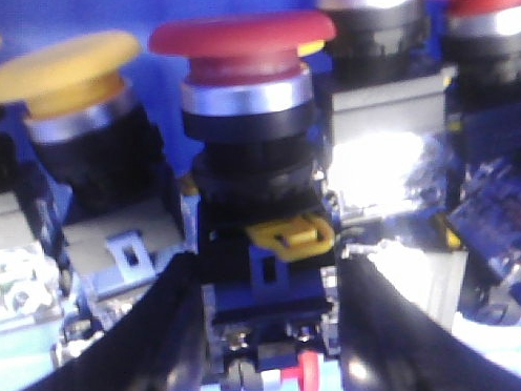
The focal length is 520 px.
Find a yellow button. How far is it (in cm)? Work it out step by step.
Position in the image: (71, 75)
Opposite edges: (53, 45), (75, 112)
Size in pixels = √((75 − 53)² + (112 − 45)²) = 71 px
Physical size ≈ 1.5 cm
Distance = focal length × physical size ÷ size in pixels = 520 × 1.5 ÷ 71 = 11.0 cm
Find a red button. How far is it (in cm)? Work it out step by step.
Position in the image: (237, 48)
Opposite edges: (240, 15), (245, 83)
Size in pixels = √((245 − 240)² + (83 − 15)²) = 68 px
Physical size ≈ 1.3 cm
Distance = focal length × physical size ÷ size in pixels = 520 × 1.3 ÷ 68 = 9.9 cm
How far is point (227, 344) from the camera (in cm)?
12.4
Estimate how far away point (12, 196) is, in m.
0.123
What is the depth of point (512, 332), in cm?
20.0
